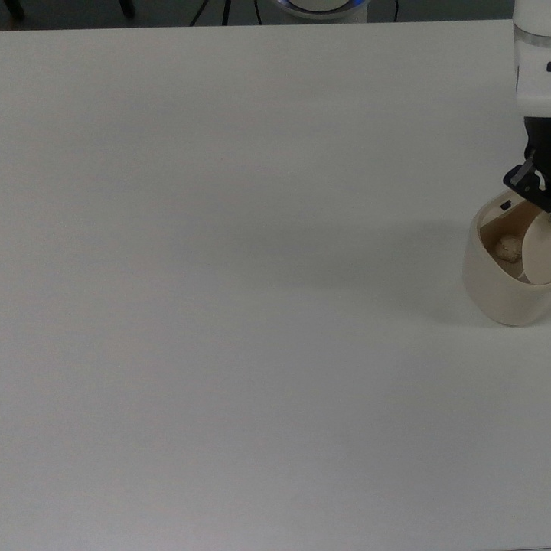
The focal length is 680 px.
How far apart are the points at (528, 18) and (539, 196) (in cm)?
17.1
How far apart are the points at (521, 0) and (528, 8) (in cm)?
1.1
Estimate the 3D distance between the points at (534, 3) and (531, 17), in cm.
1.0
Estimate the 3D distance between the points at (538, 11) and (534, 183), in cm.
16.2
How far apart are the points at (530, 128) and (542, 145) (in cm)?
1.7
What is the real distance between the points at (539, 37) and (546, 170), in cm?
13.5
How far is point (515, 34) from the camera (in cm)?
55.2
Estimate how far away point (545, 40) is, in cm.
52.4
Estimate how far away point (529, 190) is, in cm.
62.7
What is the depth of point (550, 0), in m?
0.504
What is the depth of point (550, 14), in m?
0.512
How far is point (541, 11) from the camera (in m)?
0.514
